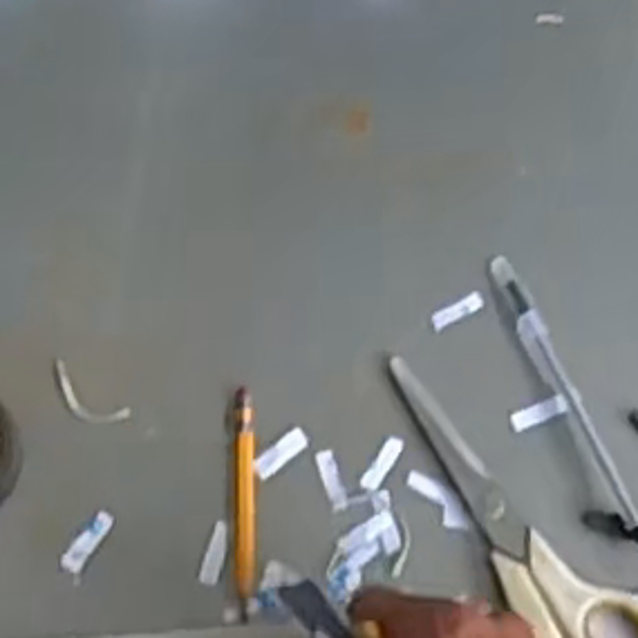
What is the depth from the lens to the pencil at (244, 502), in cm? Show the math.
Edges: (245, 388), (245, 617)
Actual size across the view ≈ 9.4 cm
Size in the image = 617 - 388 = 229 px
Focal length ≈ 1300 px
Depth = focal length × actual size / size in the image = 1300 × 9.4 / 229 = 53.4 cm
